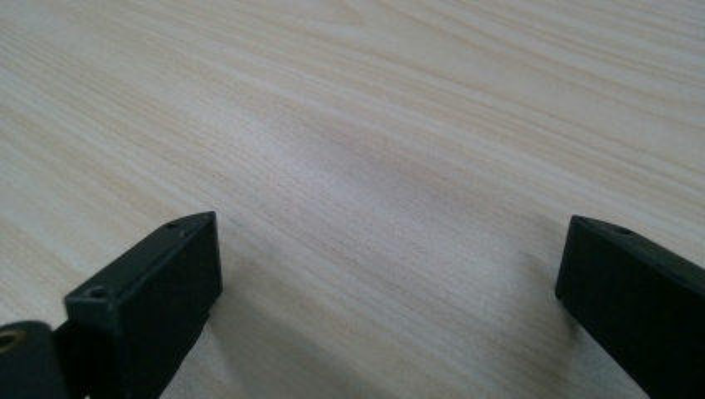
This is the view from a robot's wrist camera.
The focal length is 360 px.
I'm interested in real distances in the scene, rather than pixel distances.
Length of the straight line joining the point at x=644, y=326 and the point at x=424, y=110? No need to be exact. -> approx. 9 centimetres
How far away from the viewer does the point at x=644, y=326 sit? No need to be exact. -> approx. 6 centimetres
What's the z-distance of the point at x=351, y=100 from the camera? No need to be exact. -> approx. 13 centimetres
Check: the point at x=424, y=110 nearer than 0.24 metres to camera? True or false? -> true
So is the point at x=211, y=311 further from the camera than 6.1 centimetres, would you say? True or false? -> true
